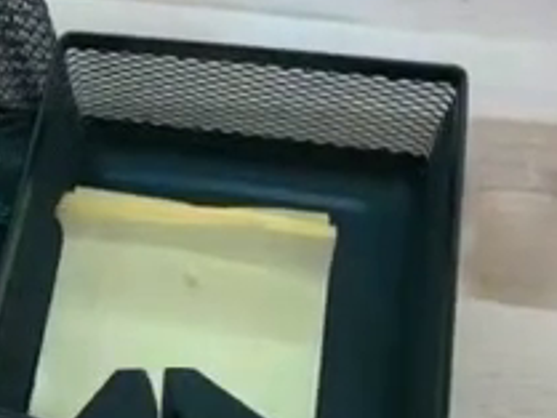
How far is the surface at 3,177 from me, looking through this camera? Round it. Answer: 21 cm.
Which is closer to where the photo was taken from, the surface at 537,392 or the surface at 123,387? Answer: The surface at 123,387.
depth from camera for the surface at 174,227
Round it. Answer: 25 cm.
distance from camera to the surface at 201,25? Round it. Answer: 29 cm.
Depth estimate for the surface at 62,318, please. Round it. Answer: 24 cm.
